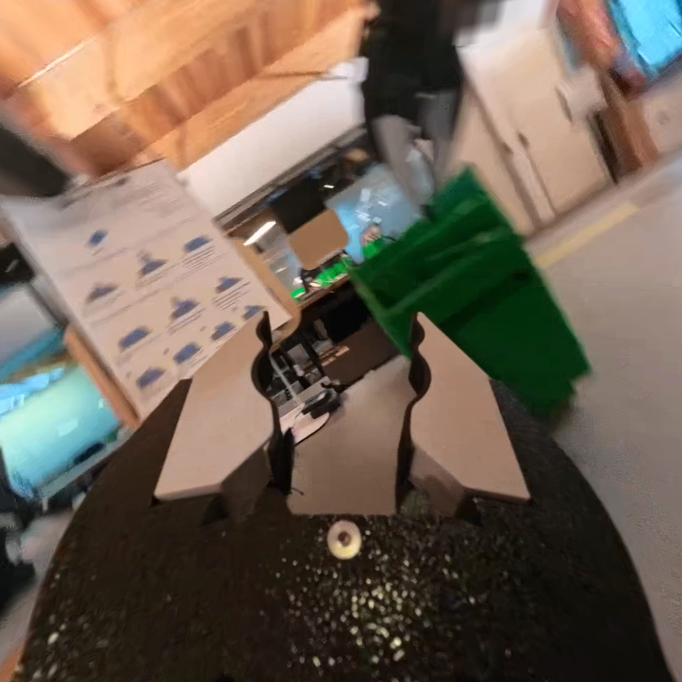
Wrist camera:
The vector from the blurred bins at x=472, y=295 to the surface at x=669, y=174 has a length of 757 mm.
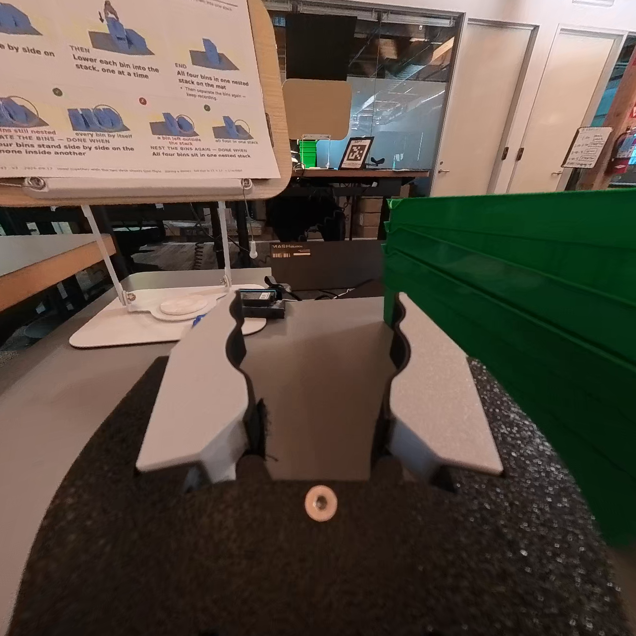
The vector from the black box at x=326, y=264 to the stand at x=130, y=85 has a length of 351 mm.
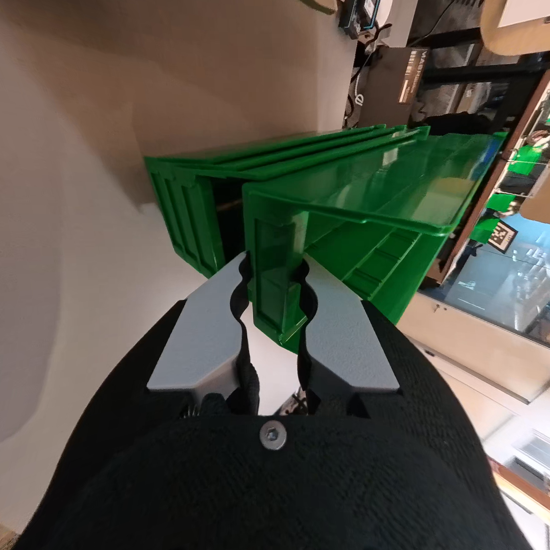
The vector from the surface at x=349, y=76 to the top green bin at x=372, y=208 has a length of 409 mm.
